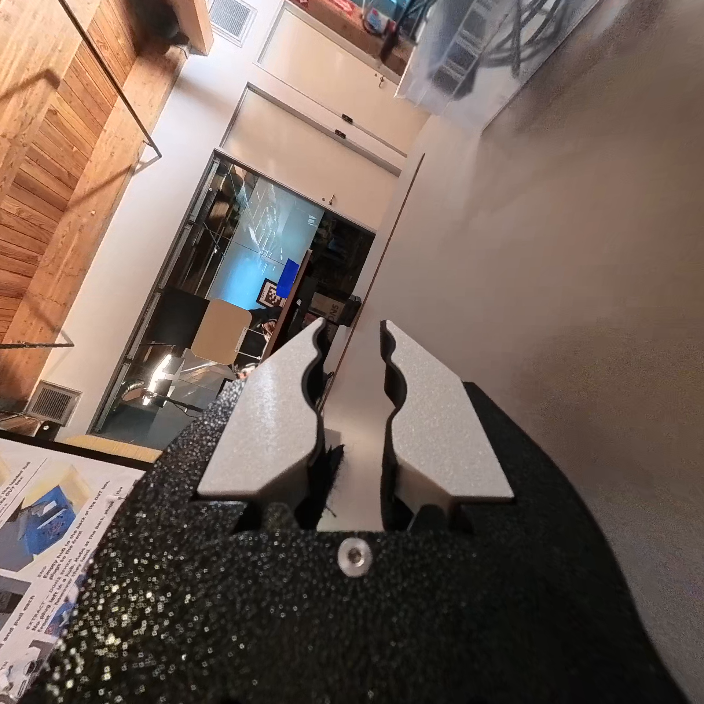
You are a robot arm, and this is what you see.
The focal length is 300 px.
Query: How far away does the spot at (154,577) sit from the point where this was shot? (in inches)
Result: 2.0
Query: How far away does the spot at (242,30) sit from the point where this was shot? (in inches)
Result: 143.4
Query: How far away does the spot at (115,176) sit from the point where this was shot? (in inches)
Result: 129.7
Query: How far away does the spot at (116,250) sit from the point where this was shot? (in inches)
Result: 134.4
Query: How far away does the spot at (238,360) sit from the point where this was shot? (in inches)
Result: 71.4
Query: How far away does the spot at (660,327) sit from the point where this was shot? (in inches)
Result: 4.0
